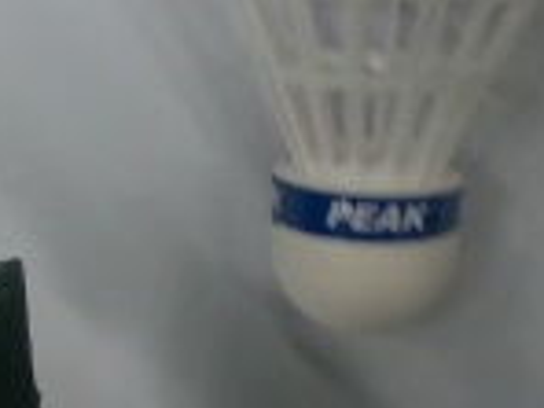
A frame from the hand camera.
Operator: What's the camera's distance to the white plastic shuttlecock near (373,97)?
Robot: 0.089 m
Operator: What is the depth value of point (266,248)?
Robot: 0.120 m
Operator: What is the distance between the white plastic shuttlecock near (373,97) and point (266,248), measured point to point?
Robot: 0.038 m
